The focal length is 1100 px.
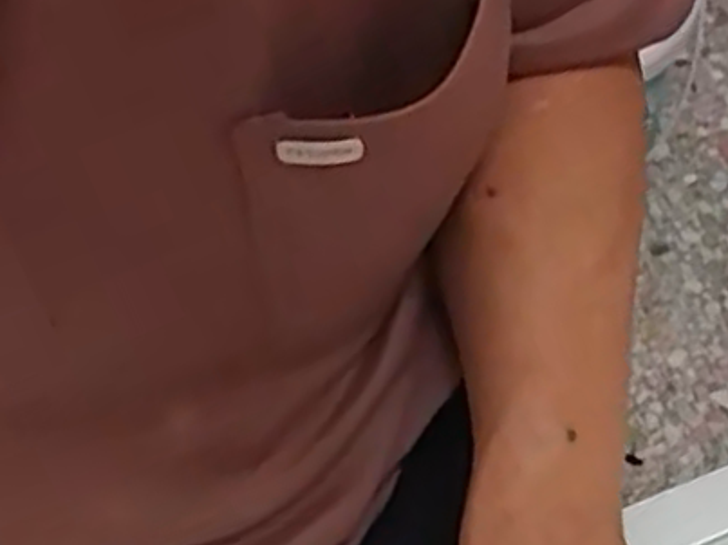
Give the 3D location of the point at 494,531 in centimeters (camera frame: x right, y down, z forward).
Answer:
(3.8, 7.5, 31.3)

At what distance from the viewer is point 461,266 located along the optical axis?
37.8 cm

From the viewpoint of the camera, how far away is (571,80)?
14.69 inches

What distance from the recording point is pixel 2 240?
0.810ft

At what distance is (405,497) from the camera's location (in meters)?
0.431

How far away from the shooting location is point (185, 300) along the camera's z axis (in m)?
0.298

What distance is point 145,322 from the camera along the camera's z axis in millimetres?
294

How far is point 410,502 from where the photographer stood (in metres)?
0.434

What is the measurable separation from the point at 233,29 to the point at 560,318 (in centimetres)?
15.0

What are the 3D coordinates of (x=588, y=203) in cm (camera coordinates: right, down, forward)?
(7.6, -2.3, 36.6)

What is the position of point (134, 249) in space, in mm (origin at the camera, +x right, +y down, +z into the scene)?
(-52, -4, 273)

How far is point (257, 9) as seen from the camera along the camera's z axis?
24.8 cm

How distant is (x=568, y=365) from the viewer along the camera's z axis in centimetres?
33.9
